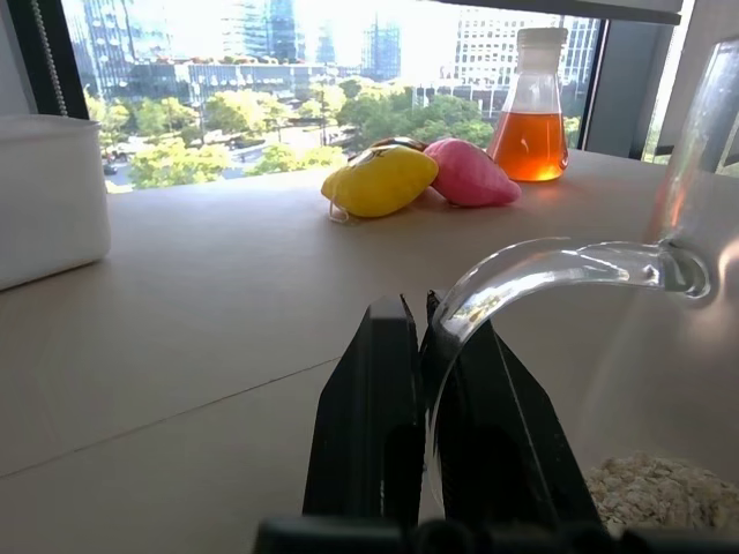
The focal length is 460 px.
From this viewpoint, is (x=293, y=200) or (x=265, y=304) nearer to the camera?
(x=265, y=304)

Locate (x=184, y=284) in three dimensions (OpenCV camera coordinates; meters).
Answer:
(-0.132, 0.002, 0.321)

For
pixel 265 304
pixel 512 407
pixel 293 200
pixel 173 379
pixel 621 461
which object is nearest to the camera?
pixel 512 407

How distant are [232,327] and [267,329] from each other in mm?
21

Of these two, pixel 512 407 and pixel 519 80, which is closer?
pixel 512 407

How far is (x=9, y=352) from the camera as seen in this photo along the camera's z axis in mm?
244

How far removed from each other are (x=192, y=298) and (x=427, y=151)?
29.7cm

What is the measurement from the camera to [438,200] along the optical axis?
51.8 centimetres

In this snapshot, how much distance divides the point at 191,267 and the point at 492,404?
1.060ft

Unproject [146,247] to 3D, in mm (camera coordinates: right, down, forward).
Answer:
(-190, -29, 384)

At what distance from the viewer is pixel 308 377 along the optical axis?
22.6 cm

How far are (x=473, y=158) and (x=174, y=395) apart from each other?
1.202 feet

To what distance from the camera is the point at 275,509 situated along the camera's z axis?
156mm

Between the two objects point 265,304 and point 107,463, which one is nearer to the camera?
point 107,463

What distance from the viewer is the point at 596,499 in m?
0.14

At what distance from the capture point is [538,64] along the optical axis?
0.52 meters

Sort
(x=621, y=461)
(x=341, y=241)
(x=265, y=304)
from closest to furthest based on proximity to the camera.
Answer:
(x=621, y=461), (x=265, y=304), (x=341, y=241)

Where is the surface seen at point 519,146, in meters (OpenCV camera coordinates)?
(0.183, -0.168, 0.560)

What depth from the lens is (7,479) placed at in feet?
0.55

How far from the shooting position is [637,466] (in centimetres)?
15.1

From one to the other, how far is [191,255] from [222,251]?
25mm

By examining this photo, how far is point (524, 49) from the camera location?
52.0cm

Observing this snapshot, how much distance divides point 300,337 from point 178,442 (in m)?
0.09
